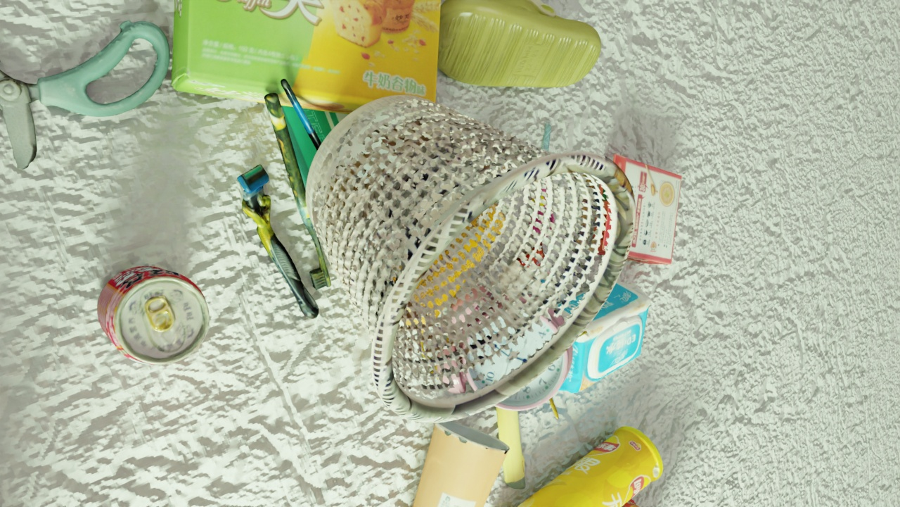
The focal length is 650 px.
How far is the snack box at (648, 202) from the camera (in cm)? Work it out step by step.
Edge pixels: (647, 165), (647, 263)
True size across the line of sight ≈ 11.8 cm
Size in pixels = 263 - 165 = 98 px
Distance from the camera = focal length × true size / size in pixels = 650 × 11.8 / 98 = 78.3 cm
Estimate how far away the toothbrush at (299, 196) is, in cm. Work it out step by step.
Edge pixels: (274, 93), (325, 286)
True size across the line of sight ≈ 16.5 cm
Size in pixels = √((325 - 274)² + (286 - 93)²) = 200 px
Distance from the camera = focal length × true size / size in pixels = 650 × 16.5 / 200 = 53.6 cm
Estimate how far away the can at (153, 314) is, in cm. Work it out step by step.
Edge pixels: (97, 314), (209, 314)
True size across the line of sight ≈ 8.2 cm
Size in pixels = 209 - 97 = 112 px
Distance from the camera = focal length × true size / size in pixels = 650 × 8.2 / 112 = 47.6 cm
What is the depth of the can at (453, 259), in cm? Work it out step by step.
Edge pixels: (501, 205), (405, 328)
True size across the line of sight ≈ 15.2 cm
Size in pixels = √((501 - 405)² + (328 - 205)²) = 156 px
Distance from the camera = focal length × true size / size in pixels = 650 × 15.2 / 156 = 63.3 cm
